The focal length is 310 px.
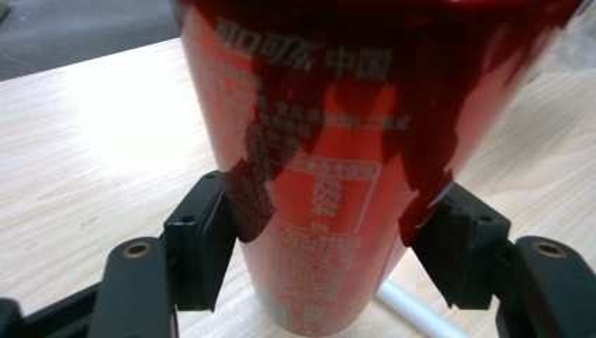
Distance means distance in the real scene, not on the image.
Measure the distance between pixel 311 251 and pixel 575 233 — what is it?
0.24 metres

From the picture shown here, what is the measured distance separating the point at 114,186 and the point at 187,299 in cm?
18.0

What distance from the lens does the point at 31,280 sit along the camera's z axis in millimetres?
174

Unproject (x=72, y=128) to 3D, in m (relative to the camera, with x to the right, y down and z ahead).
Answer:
(-0.189, -0.034, 0.253)

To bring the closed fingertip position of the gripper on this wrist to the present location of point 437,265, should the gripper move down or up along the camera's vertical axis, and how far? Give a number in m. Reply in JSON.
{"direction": "down", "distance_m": 0.019}

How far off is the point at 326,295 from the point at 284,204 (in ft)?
0.12

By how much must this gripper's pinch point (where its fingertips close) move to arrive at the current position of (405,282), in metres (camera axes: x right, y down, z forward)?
(0.056, 0.062, 0.072)

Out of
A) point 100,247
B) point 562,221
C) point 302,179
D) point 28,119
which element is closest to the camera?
point 302,179

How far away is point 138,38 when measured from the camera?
157.2 centimetres

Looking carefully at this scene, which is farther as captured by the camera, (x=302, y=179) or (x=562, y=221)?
(x=562, y=221)

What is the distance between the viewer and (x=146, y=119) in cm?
26.5

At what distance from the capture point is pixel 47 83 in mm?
289

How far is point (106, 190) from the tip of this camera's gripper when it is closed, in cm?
17.8

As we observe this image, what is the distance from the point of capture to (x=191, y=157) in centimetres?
24.0

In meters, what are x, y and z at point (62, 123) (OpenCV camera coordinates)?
(-0.200, -0.039, 0.256)

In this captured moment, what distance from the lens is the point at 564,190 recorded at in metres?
0.24

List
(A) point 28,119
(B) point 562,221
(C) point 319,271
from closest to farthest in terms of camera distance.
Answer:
(C) point 319,271
(B) point 562,221
(A) point 28,119

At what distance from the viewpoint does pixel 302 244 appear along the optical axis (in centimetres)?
6.8

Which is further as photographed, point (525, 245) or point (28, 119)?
point (28, 119)

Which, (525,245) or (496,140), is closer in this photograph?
(525,245)

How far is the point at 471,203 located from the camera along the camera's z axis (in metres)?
0.08

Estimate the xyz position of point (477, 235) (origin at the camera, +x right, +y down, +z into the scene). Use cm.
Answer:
(4.1, 1.5, 7.0)

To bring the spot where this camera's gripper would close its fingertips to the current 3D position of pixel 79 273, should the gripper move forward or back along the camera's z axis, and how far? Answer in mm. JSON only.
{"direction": "forward", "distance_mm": 64}

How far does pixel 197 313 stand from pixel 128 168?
4.87 inches

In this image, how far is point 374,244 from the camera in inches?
2.69

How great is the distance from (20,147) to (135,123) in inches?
3.32

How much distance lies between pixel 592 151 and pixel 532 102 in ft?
0.23
